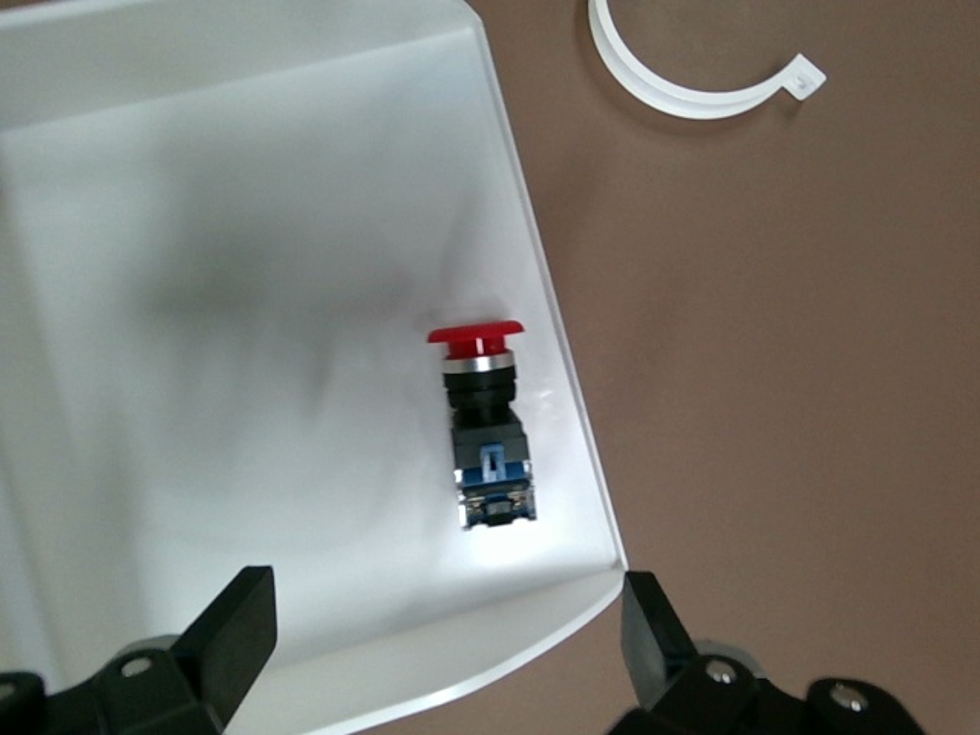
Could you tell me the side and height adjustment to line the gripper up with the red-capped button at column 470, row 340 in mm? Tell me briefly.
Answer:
Slide 2 mm right and 61 mm up.
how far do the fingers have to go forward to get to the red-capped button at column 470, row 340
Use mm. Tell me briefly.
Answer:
Around 96 mm forward.
